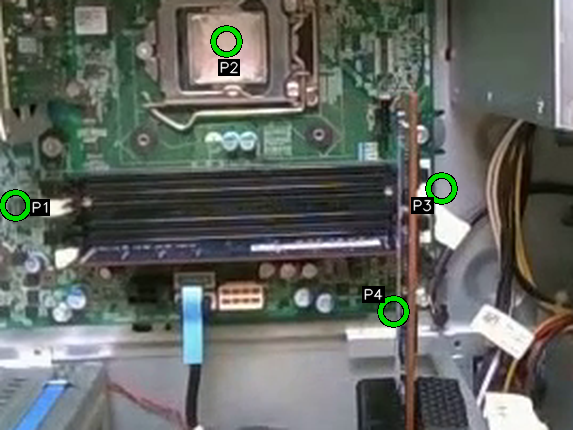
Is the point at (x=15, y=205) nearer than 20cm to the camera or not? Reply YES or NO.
NO.

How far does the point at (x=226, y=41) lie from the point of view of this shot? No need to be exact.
35cm.

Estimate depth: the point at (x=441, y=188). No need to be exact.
37cm.

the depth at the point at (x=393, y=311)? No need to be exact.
39cm.

